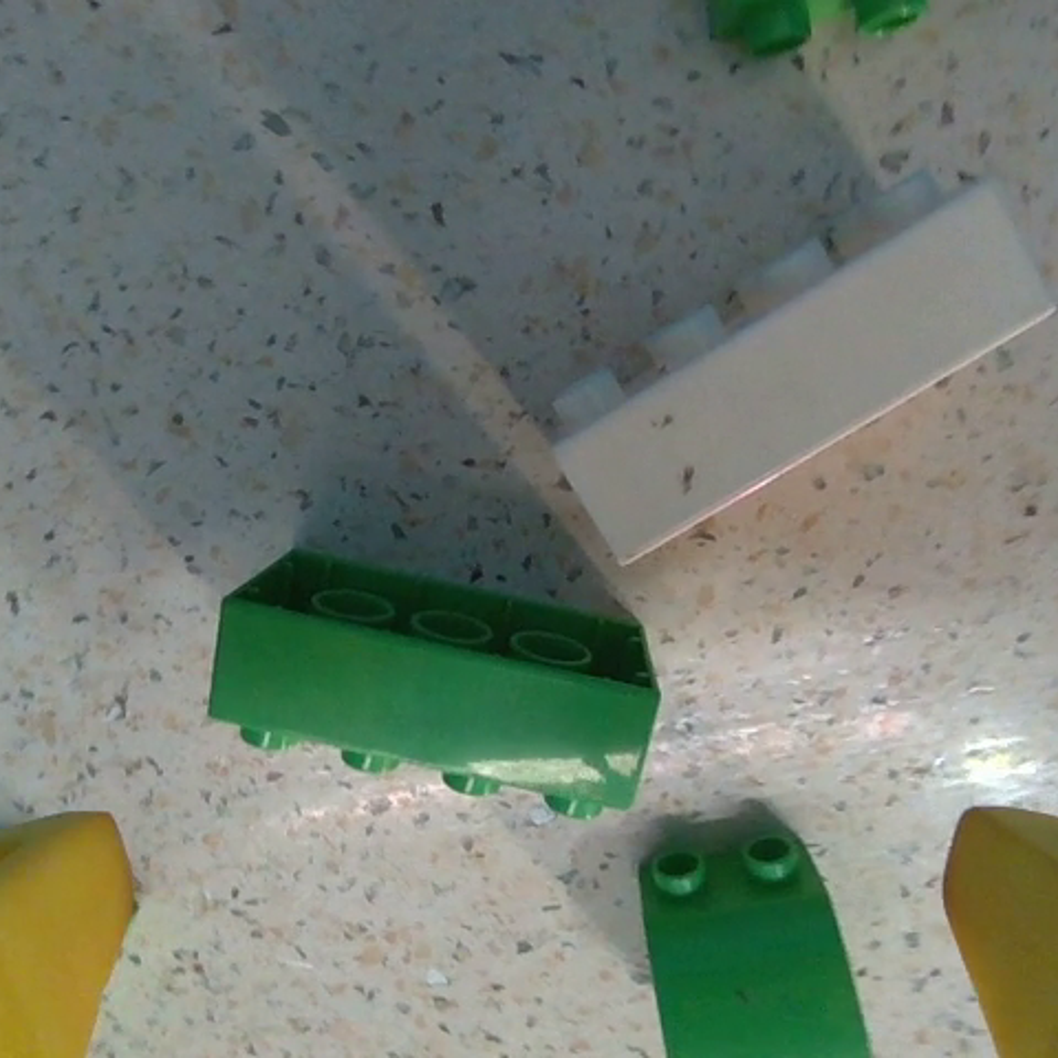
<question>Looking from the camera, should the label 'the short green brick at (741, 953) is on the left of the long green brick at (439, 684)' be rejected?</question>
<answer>Yes.</answer>
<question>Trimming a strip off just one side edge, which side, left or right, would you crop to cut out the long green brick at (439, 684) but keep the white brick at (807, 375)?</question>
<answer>Left.</answer>
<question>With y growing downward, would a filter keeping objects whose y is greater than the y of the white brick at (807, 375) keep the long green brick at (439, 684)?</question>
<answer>Yes.</answer>
